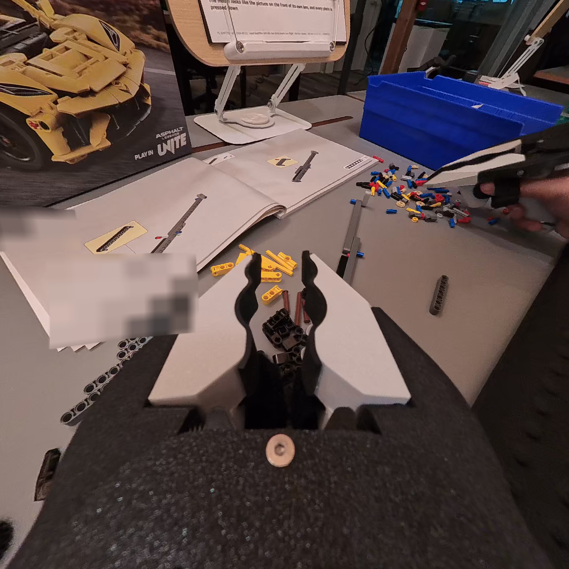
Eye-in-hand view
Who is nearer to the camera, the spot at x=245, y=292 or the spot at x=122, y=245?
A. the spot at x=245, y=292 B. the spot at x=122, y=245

A

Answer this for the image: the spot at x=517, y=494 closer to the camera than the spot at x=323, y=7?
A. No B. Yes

B

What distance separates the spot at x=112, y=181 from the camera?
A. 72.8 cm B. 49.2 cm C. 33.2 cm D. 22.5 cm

C

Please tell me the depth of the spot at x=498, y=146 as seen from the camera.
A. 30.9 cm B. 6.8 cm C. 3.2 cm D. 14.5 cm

A

